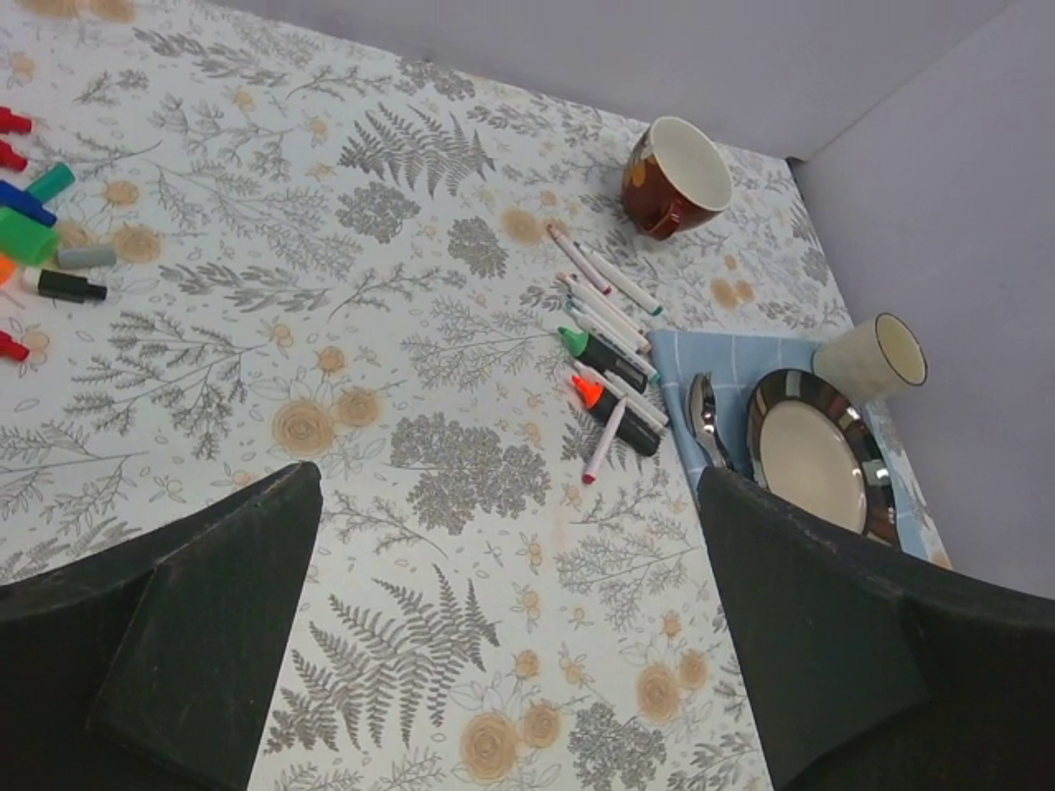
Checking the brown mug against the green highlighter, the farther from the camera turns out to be the brown mug.
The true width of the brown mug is 117 mm.
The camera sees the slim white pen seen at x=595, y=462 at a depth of 527 mm.
